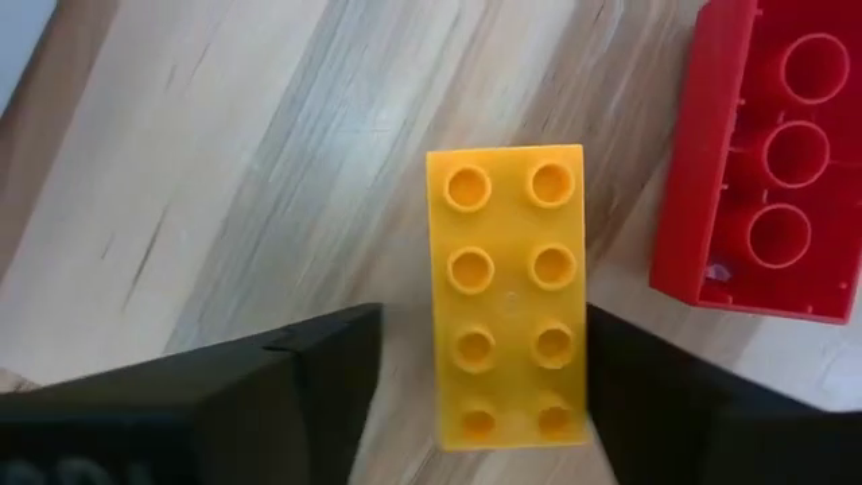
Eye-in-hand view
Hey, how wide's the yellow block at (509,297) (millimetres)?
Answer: 30mm
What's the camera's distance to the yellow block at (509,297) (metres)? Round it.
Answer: 0.09m
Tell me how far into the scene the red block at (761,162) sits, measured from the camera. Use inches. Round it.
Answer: 3in
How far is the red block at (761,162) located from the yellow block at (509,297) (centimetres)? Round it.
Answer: 6cm
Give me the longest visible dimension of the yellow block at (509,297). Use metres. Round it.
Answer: 0.06m
